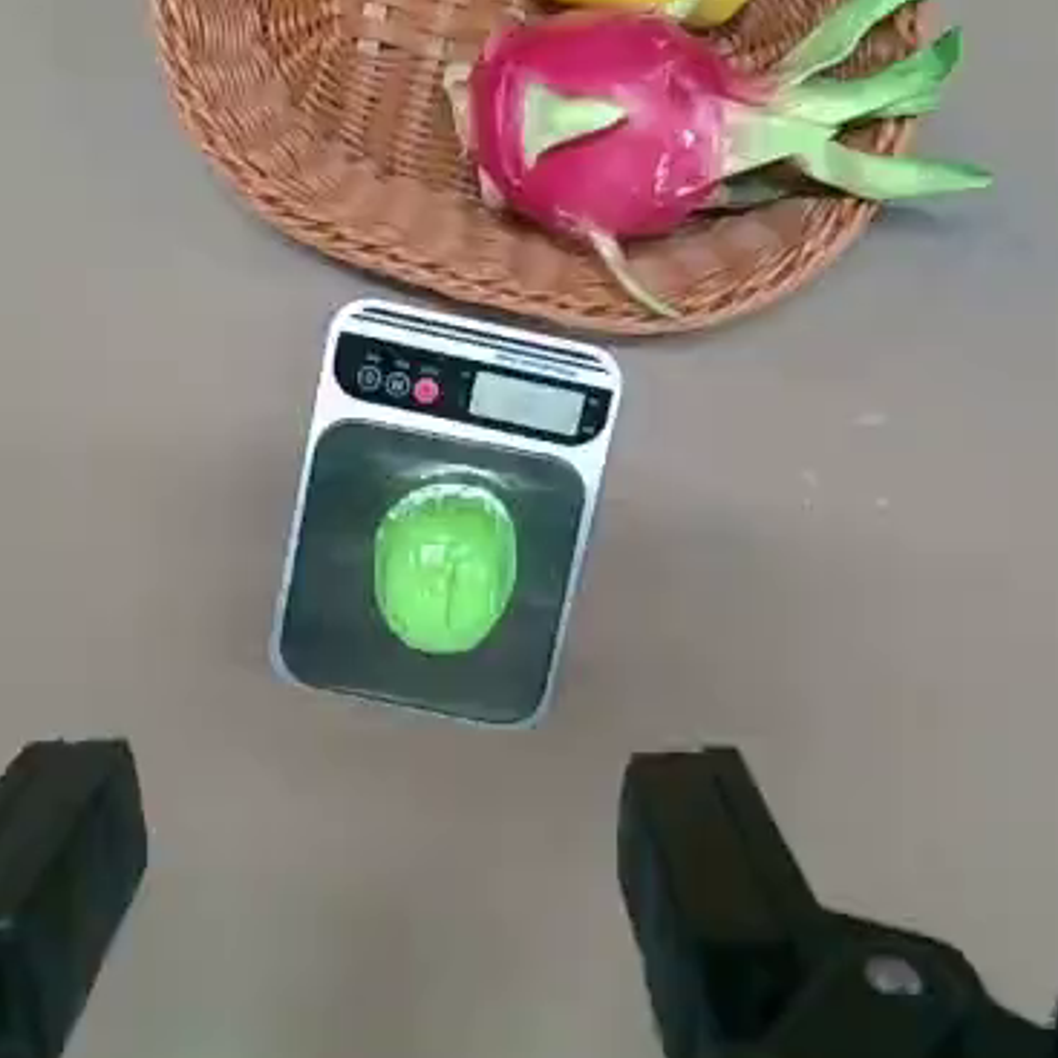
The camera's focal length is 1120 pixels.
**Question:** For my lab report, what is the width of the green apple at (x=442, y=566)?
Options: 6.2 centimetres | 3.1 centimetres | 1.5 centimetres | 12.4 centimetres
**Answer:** 6.2 centimetres

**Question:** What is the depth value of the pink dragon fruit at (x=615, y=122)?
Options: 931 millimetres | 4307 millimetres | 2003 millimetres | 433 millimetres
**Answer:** 433 millimetres

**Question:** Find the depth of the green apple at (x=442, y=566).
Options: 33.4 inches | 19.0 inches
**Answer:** 19.0 inches

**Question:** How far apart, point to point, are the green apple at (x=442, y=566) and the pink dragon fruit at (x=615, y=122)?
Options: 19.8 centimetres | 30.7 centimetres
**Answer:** 19.8 centimetres

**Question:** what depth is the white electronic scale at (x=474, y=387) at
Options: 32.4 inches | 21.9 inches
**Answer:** 21.9 inches

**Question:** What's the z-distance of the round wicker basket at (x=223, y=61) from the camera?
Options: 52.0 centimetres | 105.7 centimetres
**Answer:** 52.0 centimetres

